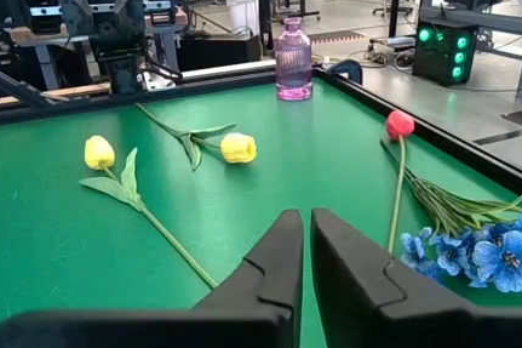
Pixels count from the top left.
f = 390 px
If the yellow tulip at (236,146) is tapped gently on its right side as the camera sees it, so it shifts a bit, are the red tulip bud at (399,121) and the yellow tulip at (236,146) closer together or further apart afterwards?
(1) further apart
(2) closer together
(1)
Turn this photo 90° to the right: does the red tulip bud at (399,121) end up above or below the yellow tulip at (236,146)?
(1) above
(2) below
(2)
